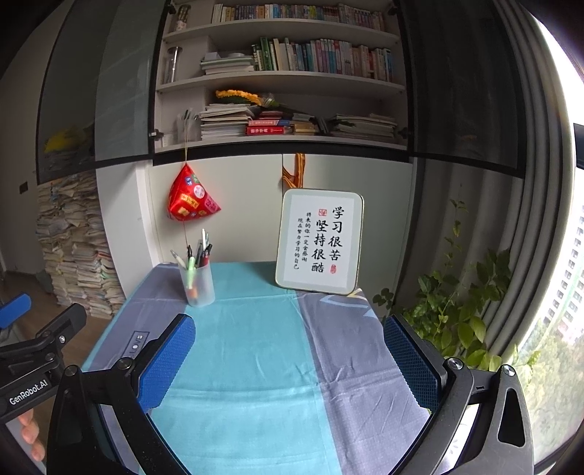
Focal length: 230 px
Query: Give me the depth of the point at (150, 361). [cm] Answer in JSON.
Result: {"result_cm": 6.7}
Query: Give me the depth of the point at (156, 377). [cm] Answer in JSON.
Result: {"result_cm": 6.6}
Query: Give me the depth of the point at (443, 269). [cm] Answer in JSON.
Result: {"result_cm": 71.1}
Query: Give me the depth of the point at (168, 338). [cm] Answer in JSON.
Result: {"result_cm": 8.3}
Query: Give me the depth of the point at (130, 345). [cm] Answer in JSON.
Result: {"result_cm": 32.4}
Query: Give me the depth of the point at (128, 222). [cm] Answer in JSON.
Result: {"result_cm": 72.2}
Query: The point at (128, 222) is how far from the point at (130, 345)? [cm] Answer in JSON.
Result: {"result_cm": 59.7}
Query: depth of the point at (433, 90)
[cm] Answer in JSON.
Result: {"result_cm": 54.6}
